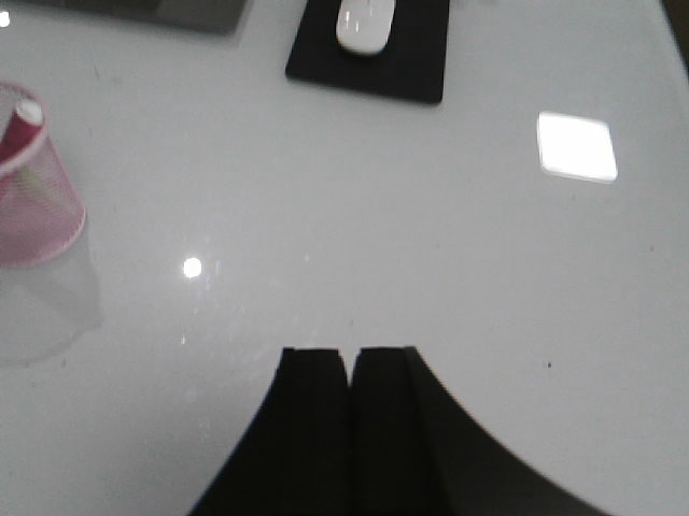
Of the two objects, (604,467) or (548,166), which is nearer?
(604,467)

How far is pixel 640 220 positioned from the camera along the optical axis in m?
0.487

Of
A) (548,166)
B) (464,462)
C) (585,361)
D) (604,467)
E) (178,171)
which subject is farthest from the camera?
(548,166)

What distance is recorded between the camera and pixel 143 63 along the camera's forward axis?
1.786 feet

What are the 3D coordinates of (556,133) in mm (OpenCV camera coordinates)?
(220, -115, 547)

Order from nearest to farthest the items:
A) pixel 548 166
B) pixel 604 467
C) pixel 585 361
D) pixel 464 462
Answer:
1. pixel 464 462
2. pixel 604 467
3. pixel 585 361
4. pixel 548 166

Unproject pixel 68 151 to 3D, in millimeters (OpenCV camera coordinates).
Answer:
(-240, -83, 471)

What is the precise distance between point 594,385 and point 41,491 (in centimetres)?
37.4

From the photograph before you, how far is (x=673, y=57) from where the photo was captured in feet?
2.124

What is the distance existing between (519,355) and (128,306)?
0.957 feet

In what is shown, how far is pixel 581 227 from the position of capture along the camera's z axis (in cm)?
47.7

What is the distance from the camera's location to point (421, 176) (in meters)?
0.494

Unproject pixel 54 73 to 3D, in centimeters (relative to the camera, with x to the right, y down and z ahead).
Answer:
(-28.1, -16.9, 52.4)

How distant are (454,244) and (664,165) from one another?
255 mm

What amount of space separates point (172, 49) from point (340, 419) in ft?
1.832

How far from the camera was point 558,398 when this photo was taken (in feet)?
1.254

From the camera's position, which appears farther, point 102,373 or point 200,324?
point 200,324

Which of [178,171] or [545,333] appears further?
[178,171]

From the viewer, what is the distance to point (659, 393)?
1.285 feet

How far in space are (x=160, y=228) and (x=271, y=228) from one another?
89mm

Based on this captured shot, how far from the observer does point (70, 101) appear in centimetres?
50.5

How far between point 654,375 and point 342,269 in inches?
9.71

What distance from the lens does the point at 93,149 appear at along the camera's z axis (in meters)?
0.474
